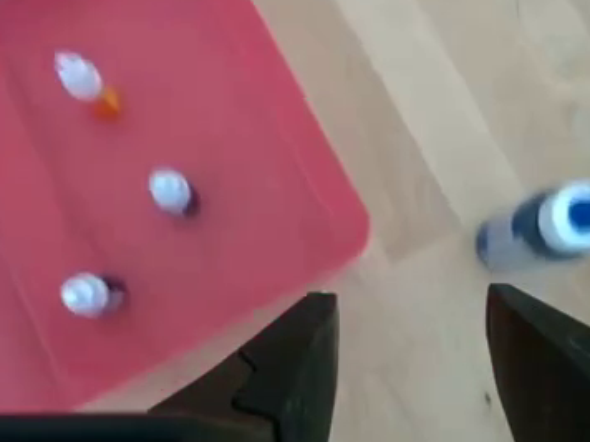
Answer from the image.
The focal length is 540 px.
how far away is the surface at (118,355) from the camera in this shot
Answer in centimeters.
29.6 centimeters

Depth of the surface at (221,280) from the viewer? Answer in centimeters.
30.2 centimeters

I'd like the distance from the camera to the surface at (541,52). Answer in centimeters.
32.2 centimeters

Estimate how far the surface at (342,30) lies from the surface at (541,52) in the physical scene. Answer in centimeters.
12.7 centimeters

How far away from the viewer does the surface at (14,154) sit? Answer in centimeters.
31.7 centimeters

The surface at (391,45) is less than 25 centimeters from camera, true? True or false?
false

